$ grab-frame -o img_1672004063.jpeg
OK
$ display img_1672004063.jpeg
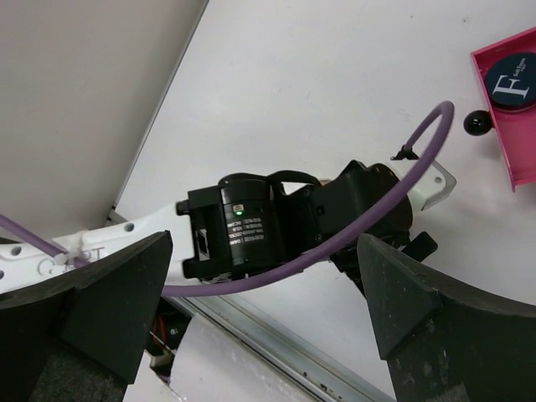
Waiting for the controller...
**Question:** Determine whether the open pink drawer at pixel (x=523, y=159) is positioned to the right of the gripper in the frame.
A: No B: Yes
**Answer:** B

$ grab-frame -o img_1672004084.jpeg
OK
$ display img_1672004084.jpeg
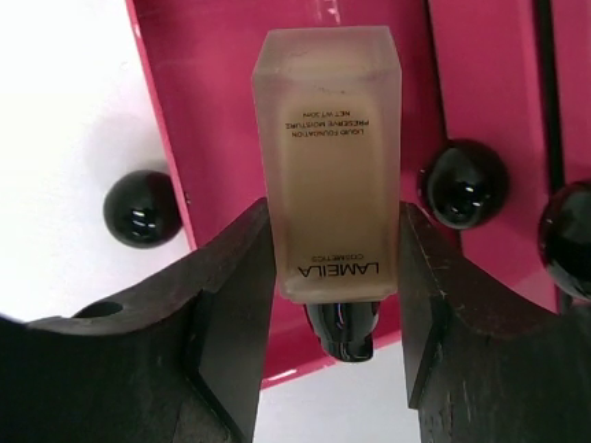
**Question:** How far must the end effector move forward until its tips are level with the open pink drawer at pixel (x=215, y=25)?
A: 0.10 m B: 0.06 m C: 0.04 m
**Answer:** A

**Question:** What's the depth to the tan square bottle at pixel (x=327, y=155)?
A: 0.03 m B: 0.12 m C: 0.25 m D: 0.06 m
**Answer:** B

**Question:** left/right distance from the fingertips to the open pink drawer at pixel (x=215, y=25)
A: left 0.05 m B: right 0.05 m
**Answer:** A

